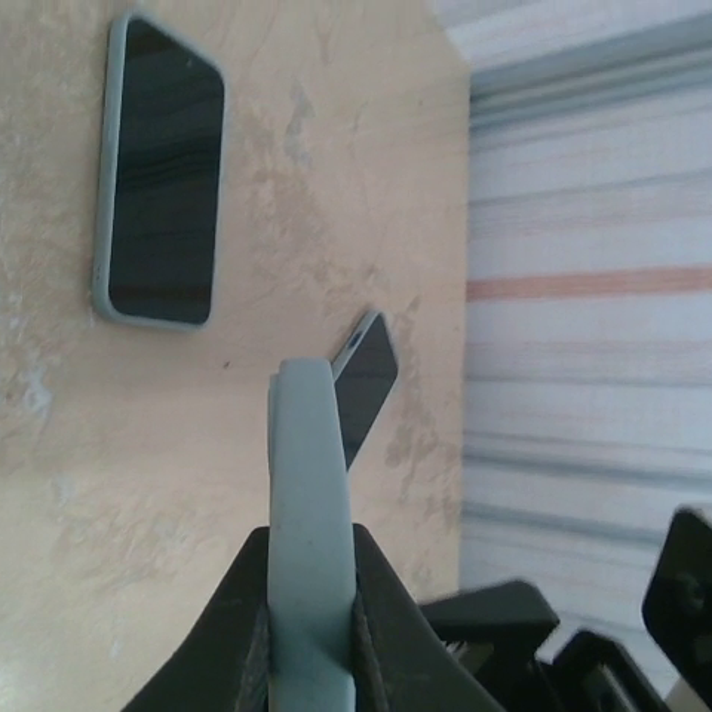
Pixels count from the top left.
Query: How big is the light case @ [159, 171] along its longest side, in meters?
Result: I'd put the light case @ [159, 171] at 0.148 meters.
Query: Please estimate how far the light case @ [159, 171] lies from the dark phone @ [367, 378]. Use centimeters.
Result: Close to 25.2 centimeters.
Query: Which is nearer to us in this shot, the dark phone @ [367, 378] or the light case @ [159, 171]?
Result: I'd say the light case.
